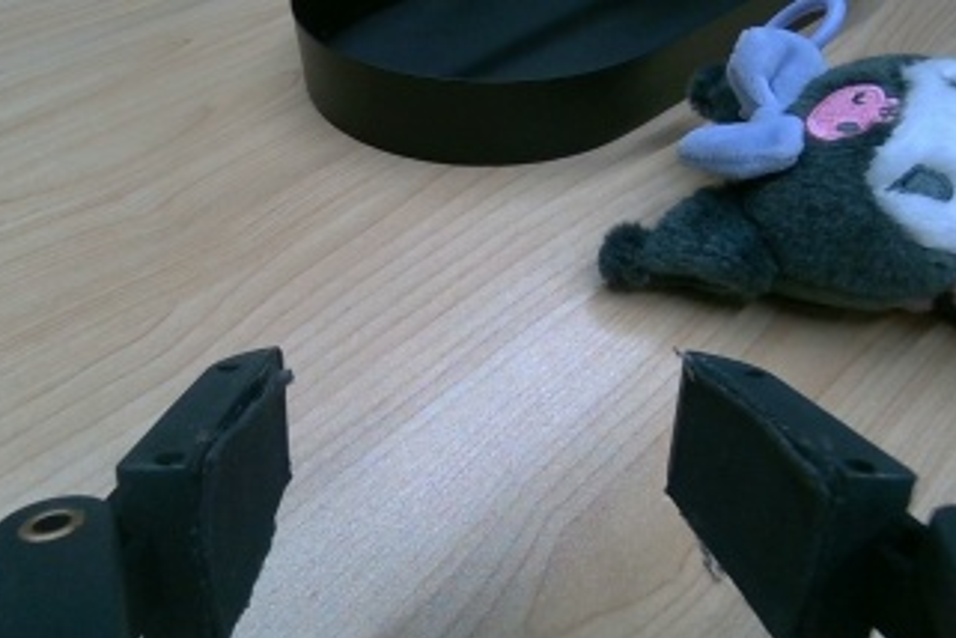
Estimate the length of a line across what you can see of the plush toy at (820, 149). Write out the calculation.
True span ≈ 6.1 cm
Opposite edges: (806, 300), (829, 68)
Span in the image = √((829 - 806)² + (300 - 68)²) = 233 px
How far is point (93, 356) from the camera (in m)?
0.17
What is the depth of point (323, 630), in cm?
12.6
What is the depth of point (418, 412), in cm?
15.8
